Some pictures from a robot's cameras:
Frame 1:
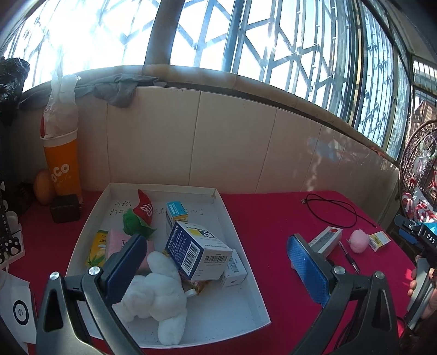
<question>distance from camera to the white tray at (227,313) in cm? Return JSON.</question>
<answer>{"estimate_cm": 18.2}</answer>
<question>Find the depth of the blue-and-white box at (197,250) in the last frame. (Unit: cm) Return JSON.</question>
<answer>{"estimate_cm": 18.7}</answer>
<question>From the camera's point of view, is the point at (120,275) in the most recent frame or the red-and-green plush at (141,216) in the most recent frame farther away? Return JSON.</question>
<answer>{"estimate": "red-and-green plush at (141,216) in the most recent frame"}</answer>
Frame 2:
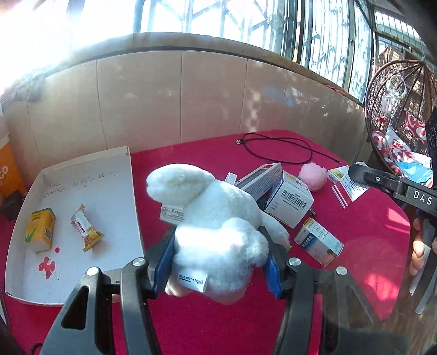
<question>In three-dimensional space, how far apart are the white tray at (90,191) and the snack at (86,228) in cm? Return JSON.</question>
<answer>{"estimate_cm": 12.1}</answer>
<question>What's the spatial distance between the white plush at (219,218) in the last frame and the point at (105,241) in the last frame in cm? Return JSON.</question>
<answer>{"estimate_cm": 19.3}</answer>
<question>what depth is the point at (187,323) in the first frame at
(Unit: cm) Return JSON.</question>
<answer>{"estimate_cm": 16.0}</answer>
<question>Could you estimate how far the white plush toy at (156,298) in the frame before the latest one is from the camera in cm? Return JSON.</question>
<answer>{"estimate_cm": 14.6}</answer>
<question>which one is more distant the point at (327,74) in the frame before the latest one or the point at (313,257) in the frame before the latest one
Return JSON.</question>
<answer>{"estimate": "point at (327,74) in the frame before the latest one"}</answer>
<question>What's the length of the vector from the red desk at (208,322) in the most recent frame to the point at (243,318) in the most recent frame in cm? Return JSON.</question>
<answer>{"estimate_cm": 3.8}</answer>
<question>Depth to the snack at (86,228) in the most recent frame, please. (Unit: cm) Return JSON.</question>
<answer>{"estimate_cm": 17.7}</answer>
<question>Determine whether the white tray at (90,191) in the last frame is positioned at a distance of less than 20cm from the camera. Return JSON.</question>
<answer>{"estimate": false}</answer>
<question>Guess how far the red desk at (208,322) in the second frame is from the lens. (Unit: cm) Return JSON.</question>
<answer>{"estimate_cm": 13.4}</answer>
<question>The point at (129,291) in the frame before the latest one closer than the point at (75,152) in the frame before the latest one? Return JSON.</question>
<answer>{"estimate": true}</answer>
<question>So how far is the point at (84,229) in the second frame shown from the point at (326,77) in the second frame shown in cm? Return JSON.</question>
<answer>{"estimate_cm": 157.8}</answer>
